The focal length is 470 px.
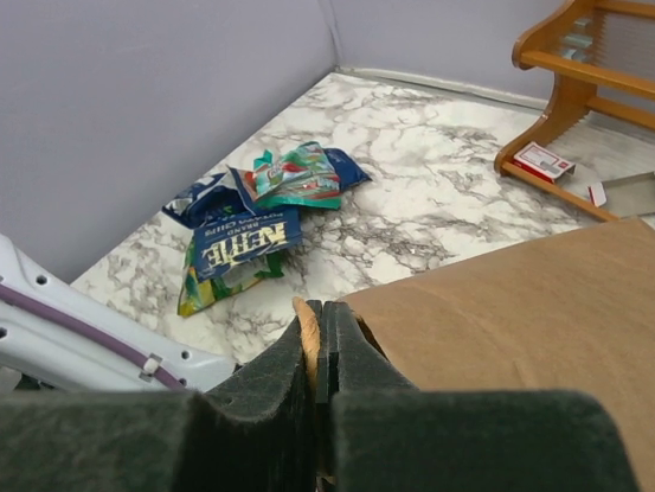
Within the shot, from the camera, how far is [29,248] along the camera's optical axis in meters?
0.757

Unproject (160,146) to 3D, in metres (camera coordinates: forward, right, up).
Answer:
(0.831, -0.293, 0.175)

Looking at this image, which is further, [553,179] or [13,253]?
[553,179]

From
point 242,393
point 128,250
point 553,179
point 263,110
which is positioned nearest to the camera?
point 242,393

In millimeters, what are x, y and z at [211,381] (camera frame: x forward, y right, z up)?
(295, -73, -85)

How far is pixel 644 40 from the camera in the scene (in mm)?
510

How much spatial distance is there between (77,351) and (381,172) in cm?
52.7

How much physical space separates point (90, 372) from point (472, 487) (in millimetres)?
277

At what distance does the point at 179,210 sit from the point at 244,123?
0.991ft

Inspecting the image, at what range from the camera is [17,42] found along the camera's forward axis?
2.132ft

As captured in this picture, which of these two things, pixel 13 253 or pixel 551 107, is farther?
pixel 551 107

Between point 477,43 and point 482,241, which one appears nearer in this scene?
point 482,241

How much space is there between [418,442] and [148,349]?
0.917 feet

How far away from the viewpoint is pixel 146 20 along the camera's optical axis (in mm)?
742

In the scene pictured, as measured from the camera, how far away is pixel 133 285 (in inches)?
28.60

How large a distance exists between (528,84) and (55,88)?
712mm

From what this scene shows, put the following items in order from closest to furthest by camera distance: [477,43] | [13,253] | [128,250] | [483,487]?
[483,487]
[13,253]
[477,43]
[128,250]

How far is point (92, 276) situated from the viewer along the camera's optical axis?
30.48 inches

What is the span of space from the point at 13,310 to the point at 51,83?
1.867ft

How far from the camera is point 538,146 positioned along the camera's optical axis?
0.601m

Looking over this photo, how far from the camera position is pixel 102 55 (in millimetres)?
721

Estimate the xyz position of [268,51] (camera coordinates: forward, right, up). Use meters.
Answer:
(0.896, -0.113, 0.371)

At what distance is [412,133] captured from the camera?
29.55 inches
